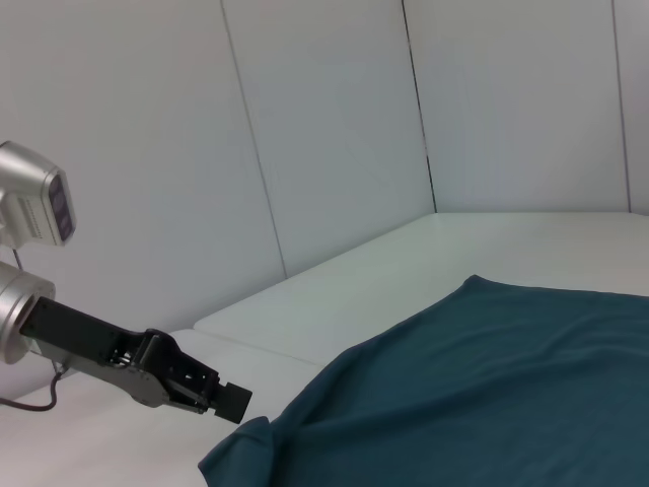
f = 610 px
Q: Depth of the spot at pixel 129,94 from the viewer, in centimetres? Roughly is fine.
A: 85 centimetres.
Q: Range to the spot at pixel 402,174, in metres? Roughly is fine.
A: The camera is 1.20 metres from the spot at pixel 402,174.
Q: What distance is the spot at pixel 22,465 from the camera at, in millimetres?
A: The spot at pixel 22,465 sits about 599 millimetres away.
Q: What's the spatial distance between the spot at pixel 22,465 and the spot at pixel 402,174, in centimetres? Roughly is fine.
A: The distance is about 82 centimetres.
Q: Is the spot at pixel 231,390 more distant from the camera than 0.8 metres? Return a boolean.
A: False
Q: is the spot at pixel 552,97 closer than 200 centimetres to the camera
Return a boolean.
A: True
